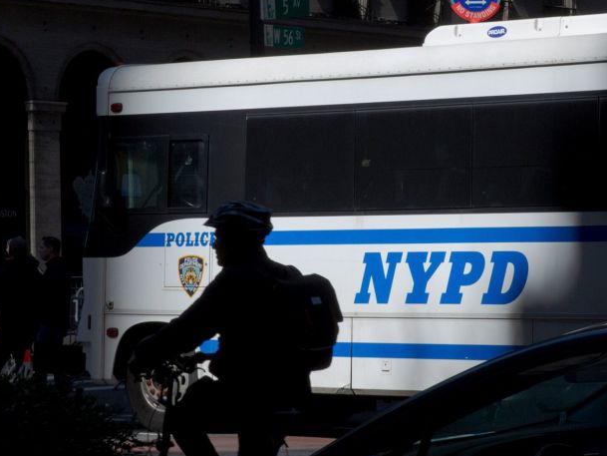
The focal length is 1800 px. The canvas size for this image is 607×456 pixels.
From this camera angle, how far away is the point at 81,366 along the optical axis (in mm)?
12350

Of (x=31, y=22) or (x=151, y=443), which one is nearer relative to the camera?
(x=151, y=443)

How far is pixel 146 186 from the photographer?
56.8ft

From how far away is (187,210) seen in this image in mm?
16963

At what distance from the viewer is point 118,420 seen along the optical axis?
13.0 ft

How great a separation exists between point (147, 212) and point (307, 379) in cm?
885

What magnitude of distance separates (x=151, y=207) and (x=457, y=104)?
3507mm

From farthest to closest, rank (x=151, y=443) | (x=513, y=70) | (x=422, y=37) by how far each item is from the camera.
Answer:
1. (x=422, y=37)
2. (x=513, y=70)
3. (x=151, y=443)

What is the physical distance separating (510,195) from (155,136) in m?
3.94

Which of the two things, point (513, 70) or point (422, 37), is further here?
point (422, 37)

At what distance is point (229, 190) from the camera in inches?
655

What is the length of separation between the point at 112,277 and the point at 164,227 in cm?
78

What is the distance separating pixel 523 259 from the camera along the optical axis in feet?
48.7

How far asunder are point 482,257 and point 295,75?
2610mm

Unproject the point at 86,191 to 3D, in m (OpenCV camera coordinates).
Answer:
(-4.39, -0.75, 36.53)

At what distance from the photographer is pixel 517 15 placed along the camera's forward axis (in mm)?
44138

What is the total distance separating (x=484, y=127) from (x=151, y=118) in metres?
3.70

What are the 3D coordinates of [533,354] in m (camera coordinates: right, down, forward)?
(0.66, 0.36, 5.17)

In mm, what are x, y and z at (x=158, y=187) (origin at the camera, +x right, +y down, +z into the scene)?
(-1377, -391, 17184)

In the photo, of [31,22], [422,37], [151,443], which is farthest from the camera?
[422,37]

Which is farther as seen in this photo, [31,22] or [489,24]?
[31,22]

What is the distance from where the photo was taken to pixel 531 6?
45.0 meters

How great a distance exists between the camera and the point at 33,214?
3517 centimetres
